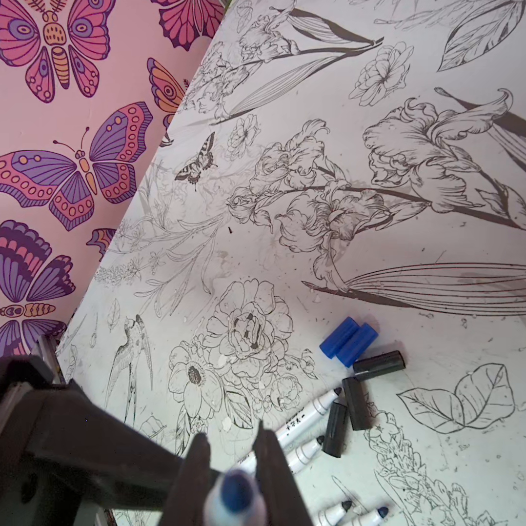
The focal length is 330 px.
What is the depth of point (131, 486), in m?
0.108
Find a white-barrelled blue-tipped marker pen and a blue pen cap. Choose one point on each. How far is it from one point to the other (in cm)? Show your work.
White-barrelled blue-tipped marker pen: pixel (235, 507), depth ≈ 6.6 cm
Blue pen cap: pixel (330, 347), depth ≈ 26.7 cm
Difference across the image ≈ 8.1 cm
Depth difference = 26.7 − 6.6 = 20.1 cm
Distance = √(difference across the image² + depth difference²) = √(8.1² + 20.1²) = 21.7 cm
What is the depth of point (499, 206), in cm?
23.2
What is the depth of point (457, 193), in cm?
25.2
